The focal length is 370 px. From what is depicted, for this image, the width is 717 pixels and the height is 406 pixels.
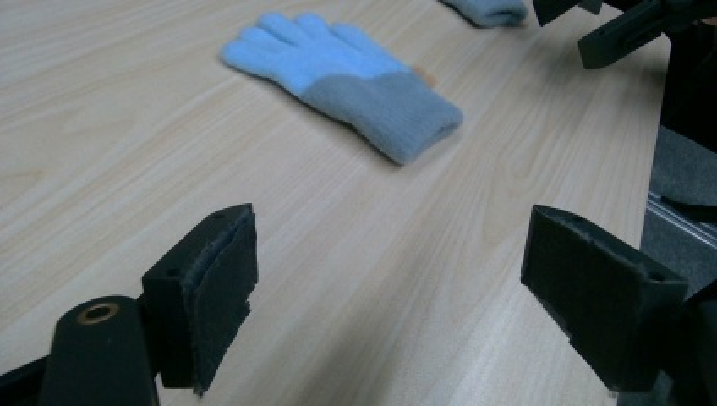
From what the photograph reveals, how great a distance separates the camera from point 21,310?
11.9 cm

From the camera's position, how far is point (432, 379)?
132mm

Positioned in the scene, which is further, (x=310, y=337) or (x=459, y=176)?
(x=459, y=176)

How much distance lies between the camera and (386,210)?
0.170m

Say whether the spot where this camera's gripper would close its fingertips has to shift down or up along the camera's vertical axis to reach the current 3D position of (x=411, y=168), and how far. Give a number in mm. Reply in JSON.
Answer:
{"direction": "up", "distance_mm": 25}

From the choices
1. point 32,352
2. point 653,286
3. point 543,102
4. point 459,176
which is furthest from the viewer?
point 543,102

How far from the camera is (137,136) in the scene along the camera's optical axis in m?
0.166

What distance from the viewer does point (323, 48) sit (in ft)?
0.704

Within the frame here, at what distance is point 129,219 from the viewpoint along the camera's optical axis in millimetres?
144

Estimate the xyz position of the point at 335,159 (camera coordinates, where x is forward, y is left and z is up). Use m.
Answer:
(0.182, 0.011, 0.021)

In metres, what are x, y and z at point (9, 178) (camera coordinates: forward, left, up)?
(0.143, 0.137, 0.010)

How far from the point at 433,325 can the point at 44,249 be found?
0.480 ft

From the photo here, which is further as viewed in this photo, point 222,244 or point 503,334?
point 503,334

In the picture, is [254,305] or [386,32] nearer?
[254,305]

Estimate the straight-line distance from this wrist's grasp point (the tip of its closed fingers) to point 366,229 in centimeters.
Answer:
4.9

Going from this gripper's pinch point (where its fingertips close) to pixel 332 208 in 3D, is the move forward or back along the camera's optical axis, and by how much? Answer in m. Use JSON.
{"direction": "forward", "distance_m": 0.051}

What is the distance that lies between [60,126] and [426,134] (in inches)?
6.64

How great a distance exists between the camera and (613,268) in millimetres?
69

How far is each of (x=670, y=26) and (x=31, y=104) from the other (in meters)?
0.329

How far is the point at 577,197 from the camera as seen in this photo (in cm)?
20.1

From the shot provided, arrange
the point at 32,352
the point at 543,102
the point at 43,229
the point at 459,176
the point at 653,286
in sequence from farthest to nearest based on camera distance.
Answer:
the point at 543,102 → the point at 459,176 → the point at 43,229 → the point at 32,352 → the point at 653,286

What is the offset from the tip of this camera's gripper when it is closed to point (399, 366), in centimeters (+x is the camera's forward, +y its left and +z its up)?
(1.9, -0.5, -5.1)

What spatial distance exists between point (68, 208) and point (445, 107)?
7.06 inches

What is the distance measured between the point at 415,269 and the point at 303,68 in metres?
0.123

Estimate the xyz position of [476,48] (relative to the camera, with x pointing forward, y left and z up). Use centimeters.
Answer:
(26.9, -8.6, 11.4)

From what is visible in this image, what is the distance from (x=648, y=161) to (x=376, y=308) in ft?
0.690

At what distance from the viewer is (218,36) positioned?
0.716 ft
